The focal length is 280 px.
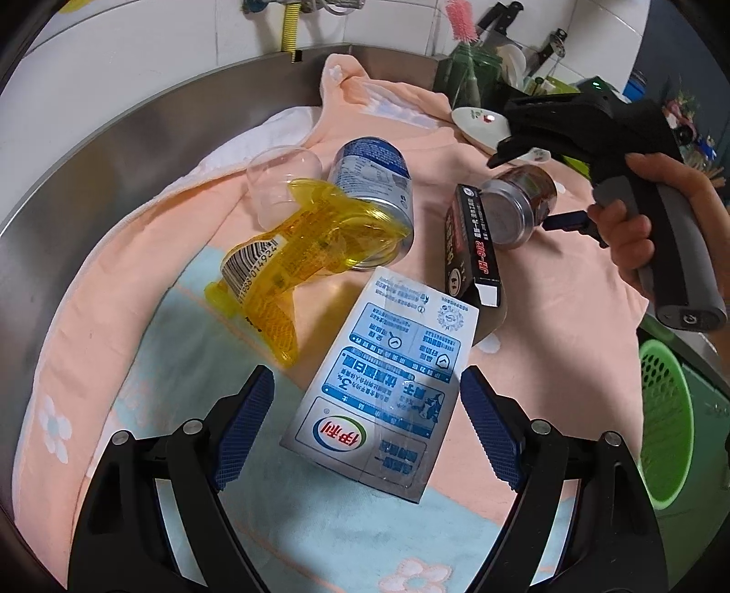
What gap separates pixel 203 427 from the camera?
68 millimetres

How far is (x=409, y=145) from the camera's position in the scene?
32.4 centimetres

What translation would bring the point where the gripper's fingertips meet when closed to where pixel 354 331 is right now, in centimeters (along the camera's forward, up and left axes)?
(0.0, 1.7, 0.6)

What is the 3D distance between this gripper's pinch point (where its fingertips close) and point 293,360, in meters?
0.051

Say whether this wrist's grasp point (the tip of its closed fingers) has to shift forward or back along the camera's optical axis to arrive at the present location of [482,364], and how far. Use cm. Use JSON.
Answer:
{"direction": "forward", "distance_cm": 4.3}

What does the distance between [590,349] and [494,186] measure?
0.552 feet

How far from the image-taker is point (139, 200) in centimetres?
17.3

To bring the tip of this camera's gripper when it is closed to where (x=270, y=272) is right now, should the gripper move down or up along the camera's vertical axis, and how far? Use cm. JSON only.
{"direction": "up", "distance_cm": 4.5}

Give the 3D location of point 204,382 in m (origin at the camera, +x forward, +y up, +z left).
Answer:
(0.144, -0.053, 0.099)

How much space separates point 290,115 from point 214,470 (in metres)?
0.337

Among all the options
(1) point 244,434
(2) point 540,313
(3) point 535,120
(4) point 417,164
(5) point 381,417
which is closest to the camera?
(1) point 244,434

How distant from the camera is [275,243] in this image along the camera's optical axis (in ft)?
0.403

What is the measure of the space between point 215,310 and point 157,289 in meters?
0.051

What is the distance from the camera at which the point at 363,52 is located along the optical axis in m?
0.383

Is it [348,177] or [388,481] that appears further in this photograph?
[348,177]

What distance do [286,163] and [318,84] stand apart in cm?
26.6

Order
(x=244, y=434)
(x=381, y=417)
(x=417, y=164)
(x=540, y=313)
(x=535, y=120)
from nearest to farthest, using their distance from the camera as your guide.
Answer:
(x=244, y=434) < (x=381, y=417) < (x=535, y=120) < (x=540, y=313) < (x=417, y=164)

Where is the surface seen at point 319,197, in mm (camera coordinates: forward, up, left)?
(133, 48, 24)

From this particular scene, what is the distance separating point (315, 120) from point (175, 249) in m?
0.234

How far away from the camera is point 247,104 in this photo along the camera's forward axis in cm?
24.4

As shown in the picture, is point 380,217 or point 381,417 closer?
point 381,417

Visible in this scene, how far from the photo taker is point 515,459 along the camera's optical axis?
0.207 feet

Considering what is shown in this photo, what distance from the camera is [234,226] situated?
0.215m

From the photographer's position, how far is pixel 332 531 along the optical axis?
108 millimetres

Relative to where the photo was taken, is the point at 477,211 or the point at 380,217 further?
the point at 477,211

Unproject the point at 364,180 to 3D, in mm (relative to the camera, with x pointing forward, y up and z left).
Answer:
(171, 73, 2)

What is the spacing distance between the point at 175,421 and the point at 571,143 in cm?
31.6
